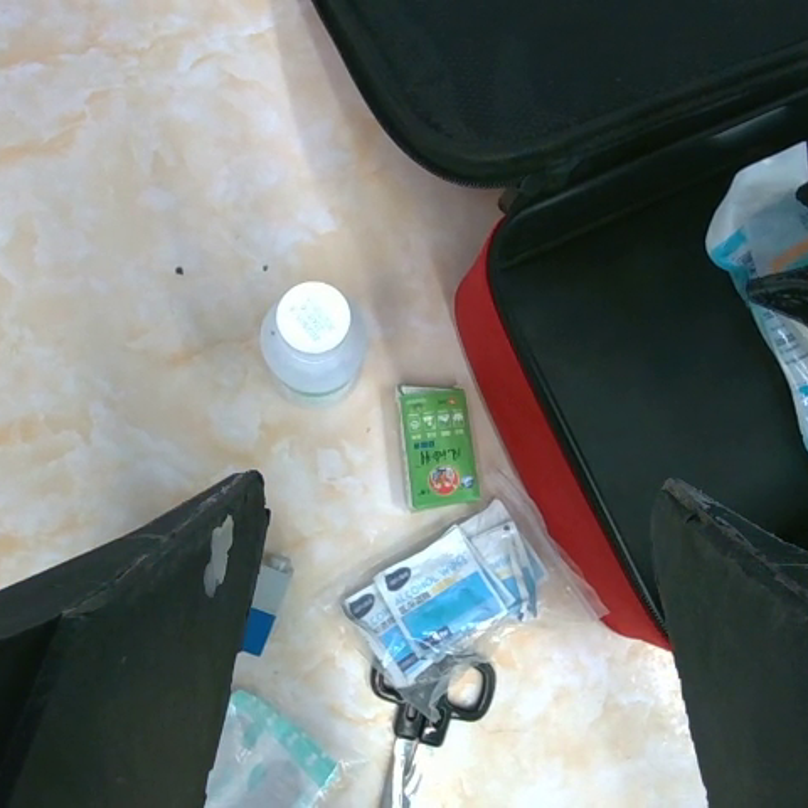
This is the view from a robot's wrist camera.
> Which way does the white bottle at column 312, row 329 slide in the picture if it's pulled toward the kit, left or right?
right
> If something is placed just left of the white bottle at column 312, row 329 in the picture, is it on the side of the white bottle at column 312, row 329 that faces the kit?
no
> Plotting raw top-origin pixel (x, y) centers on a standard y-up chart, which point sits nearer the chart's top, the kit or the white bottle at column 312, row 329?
the white bottle
